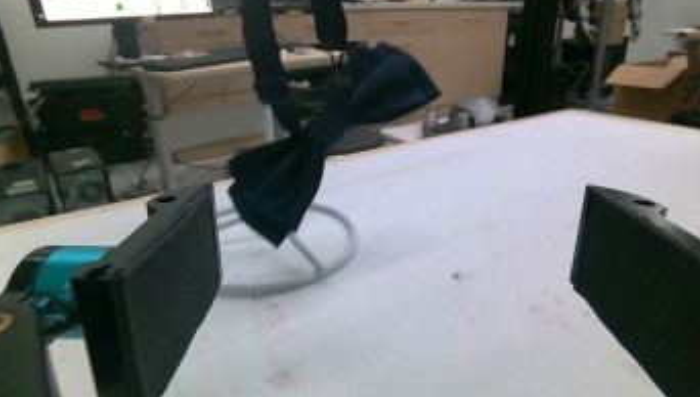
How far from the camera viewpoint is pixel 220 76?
1.40m

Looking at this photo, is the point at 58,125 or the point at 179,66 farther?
the point at 58,125

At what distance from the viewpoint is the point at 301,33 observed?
102.89 inches

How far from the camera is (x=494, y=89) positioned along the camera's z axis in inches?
141.20

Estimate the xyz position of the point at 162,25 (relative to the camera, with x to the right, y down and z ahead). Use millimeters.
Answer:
(-945, -874, 2215)

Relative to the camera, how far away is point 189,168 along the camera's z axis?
8.085 ft

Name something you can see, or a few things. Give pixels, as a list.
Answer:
- bow tie (328, 136)

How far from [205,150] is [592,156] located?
2.37 metres

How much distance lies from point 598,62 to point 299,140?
3528mm

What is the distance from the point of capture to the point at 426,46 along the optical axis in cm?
309.1

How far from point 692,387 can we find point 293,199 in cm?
19.4

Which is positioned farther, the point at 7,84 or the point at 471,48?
the point at 471,48

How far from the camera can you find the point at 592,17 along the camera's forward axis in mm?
3171

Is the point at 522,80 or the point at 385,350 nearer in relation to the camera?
the point at 385,350

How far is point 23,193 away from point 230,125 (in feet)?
2.80

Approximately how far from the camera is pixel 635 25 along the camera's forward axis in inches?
126.18

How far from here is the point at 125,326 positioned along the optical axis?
0.06 m

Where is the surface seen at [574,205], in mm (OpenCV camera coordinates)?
(191, 6, 376)
